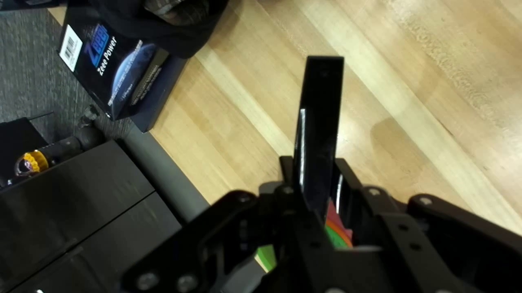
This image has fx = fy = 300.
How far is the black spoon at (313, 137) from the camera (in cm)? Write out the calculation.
True span ≈ 2.1 cm
Edge pixels: (296, 135), (337, 140)
Span in pixels = √((337 - 296)² + (140 - 135)²) = 41 px
Depth = focal length × true span / span in pixels = 300 × 2.1 / 41 = 15.4 cm
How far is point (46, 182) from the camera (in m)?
2.04
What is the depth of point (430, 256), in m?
0.08
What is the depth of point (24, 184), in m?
1.95
